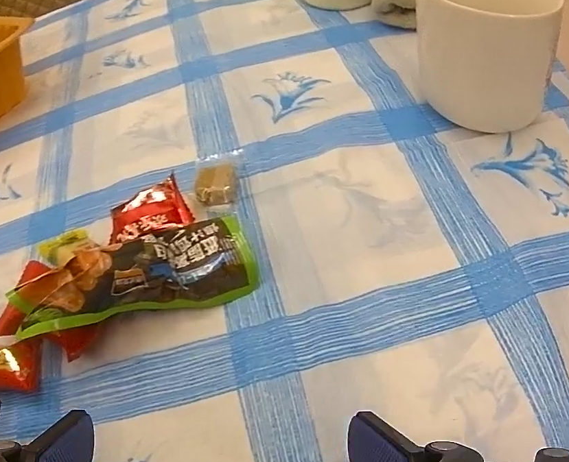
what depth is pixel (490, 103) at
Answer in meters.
0.262 m
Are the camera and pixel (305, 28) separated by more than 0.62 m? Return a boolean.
false
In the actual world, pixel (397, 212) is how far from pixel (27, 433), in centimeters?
20.9 cm
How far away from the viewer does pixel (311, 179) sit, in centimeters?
27.6 cm
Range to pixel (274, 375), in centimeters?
20.8 cm
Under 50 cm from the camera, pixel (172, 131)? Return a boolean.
true
